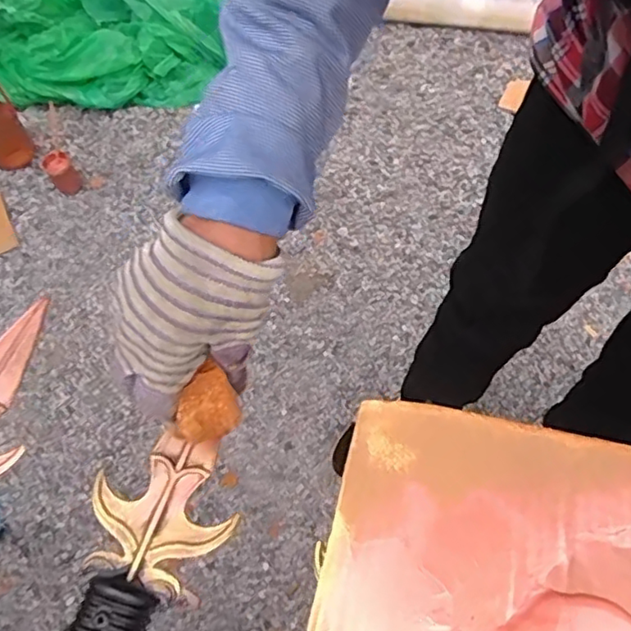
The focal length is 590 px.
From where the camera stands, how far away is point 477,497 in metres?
0.258

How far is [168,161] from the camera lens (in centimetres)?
128.3

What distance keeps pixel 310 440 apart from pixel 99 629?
71.8 cm

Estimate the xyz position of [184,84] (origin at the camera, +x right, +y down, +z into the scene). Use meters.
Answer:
(-0.293, -0.522, 1.324)

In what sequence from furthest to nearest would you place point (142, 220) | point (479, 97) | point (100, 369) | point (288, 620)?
point (479, 97) → point (142, 220) → point (100, 369) → point (288, 620)

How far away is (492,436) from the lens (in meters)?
0.271

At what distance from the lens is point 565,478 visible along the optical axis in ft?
0.848

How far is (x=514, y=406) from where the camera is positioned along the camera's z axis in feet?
3.372

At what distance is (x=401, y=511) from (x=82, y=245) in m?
1.064

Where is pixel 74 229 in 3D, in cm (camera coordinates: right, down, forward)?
(-47.2, -17.3, 119.4)

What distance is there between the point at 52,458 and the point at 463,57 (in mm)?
1235

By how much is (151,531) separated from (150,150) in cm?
109.0

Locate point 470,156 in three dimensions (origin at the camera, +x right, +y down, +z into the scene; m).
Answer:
(0.345, -0.354, 1.276)

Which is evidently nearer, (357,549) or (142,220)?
(357,549)

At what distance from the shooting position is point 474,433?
272mm

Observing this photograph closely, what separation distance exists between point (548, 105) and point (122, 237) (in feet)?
2.944

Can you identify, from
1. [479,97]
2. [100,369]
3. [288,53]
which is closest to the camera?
[288,53]

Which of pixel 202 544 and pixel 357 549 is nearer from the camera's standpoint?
pixel 357 549

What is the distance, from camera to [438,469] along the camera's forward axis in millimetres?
265

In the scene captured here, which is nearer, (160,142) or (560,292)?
(560,292)

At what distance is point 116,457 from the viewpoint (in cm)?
100.7

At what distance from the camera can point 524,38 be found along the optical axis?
4.710ft

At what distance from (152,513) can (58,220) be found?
998mm
